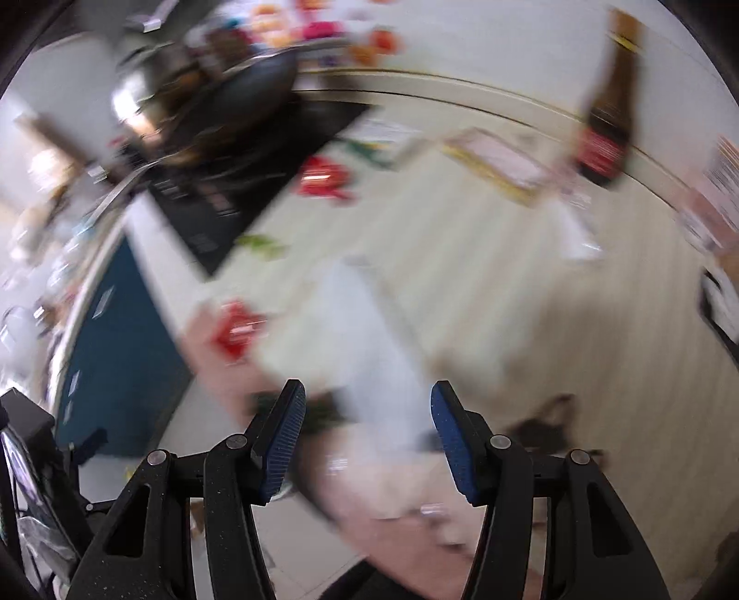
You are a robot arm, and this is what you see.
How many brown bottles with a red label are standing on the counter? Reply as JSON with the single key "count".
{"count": 1}
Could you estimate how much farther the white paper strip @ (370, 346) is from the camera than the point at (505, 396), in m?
0.045 metres.
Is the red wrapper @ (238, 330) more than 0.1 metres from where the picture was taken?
Yes.
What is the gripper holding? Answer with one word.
Nothing
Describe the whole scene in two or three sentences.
This is a blurry view of a kitchen, seen past two black gripper fingers with blue inner pads. A pale countertop holds a dark bottle, some red items and other scattered things, with a dark pan and a shiny metal pot on a black cooktop at the upper left. Dark blue cabinets and a light floor are visible on the left.
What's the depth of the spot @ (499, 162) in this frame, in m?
0.276 metres.
